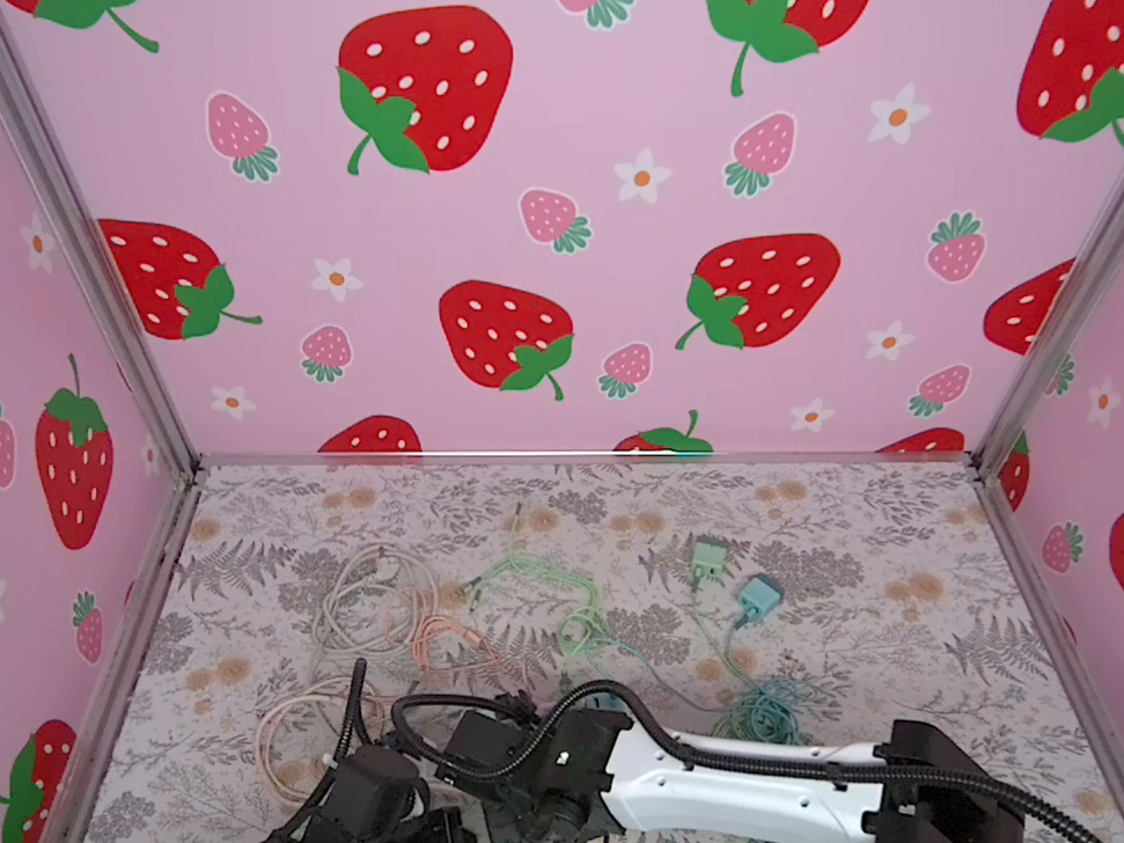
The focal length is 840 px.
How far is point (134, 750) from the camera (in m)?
0.952
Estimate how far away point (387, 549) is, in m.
1.108
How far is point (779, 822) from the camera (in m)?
0.514
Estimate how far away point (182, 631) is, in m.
1.054
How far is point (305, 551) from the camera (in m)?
1.139
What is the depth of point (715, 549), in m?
1.109
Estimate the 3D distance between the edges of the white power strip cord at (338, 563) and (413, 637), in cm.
14.6
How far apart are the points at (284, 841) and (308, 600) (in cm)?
46.8
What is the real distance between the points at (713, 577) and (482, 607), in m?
0.305
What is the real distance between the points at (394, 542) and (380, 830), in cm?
51.6
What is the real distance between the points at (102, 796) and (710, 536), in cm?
79.9
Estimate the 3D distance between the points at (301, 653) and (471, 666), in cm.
21.0
